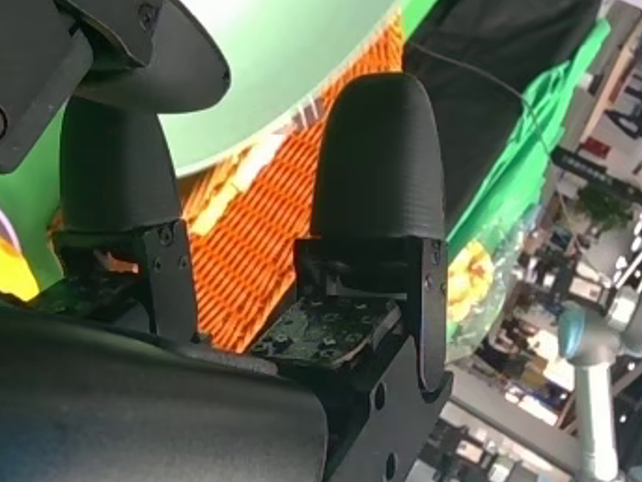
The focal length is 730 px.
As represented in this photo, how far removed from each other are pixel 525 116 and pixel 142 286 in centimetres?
107.4

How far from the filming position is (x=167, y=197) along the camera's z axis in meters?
0.13

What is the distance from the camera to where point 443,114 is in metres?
1.13

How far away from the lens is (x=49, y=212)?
1.357 feet

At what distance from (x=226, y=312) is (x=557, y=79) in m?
0.83

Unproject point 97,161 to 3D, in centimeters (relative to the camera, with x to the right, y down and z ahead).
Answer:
(-3.9, -1.4, 12.7)

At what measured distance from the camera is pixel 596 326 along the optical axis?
4.505 ft

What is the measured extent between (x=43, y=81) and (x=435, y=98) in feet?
3.63

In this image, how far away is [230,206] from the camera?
1.788ft

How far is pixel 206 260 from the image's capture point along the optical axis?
0.53m

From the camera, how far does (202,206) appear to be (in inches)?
14.74

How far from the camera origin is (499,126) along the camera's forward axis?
3.605ft

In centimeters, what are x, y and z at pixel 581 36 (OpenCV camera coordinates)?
(42.8, -33.6, 116.0)

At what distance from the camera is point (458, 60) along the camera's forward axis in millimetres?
1157

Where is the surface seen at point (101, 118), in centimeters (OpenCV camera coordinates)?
(-3.8, -2.1, 12.6)
